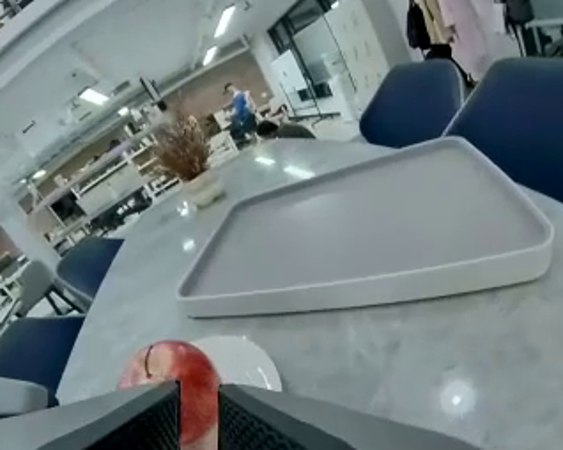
(1) i need the depth for the spot at pixel (192, 392)
I need it in cm. Return JSON.
Solution: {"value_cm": 14.5}
(2) Which is nearer in depth, the spot at pixel (413, 135) or the spot at pixel (365, 50)? Return JSON.
Solution: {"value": "spot at pixel (413, 135)"}
(3) How far from the spot at pixel (55, 50) is the spot at pixel (192, 392) (cm)? Return JSON.
Solution: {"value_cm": 321.9}
(4) Give me the direct distance from the spot at pixel (413, 135) to the spot at pixel (223, 209). I need it in cm. Return JSON.
Solution: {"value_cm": 55.6}
